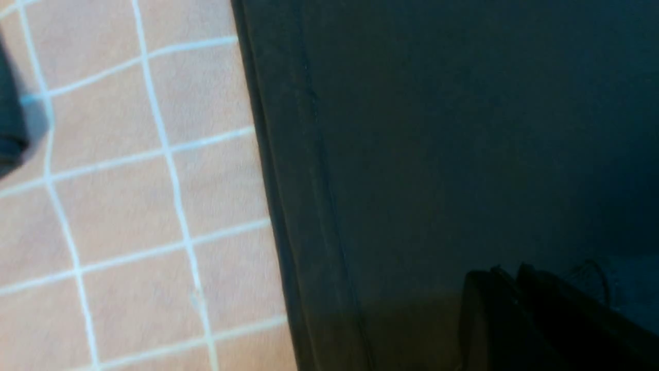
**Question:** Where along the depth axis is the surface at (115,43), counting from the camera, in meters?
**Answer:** 0.202

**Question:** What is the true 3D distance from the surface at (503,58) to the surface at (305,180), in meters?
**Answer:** 0.094

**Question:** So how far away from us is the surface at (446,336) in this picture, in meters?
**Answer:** 0.181

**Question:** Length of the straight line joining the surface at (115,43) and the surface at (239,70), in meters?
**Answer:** 0.056

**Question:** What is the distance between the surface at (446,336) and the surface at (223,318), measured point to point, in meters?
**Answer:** 0.089

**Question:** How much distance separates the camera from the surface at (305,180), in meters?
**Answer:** 0.190

